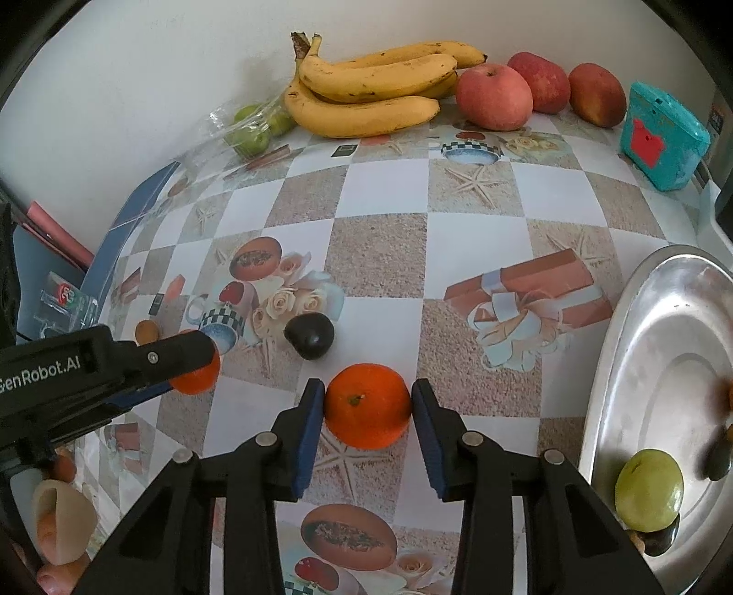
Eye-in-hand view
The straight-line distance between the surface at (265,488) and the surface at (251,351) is 5.0 in.
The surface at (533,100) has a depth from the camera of 7.3 in.
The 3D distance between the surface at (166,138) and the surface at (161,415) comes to 21.3 in.
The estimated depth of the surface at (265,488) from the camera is 2.4 in.
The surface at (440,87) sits 7.9 in from the camera.
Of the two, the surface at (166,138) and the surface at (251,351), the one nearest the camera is the surface at (251,351).
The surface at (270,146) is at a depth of 11.3 in.
